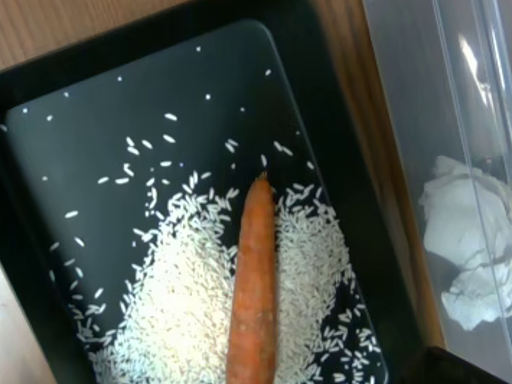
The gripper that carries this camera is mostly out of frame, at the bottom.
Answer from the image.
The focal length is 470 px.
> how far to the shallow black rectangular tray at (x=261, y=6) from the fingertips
The shallow black rectangular tray at (x=261, y=6) sits 21.4 centimetres from the gripper's fingertips.
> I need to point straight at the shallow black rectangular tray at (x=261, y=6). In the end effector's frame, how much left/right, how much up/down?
The in-plane displacement from the gripper axis to the shallow black rectangular tray at (x=261, y=6) amounts to 3.9 centimetres right and 5.9 centimetres up.
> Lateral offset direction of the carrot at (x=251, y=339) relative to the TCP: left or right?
The carrot at (x=251, y=339) is positioned to the gripper's right.
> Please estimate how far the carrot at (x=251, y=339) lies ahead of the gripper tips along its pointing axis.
Looking down the gripper's axis, the fingertips are behind the carrot at (x=251, y=339) by 12.7 centimetres.
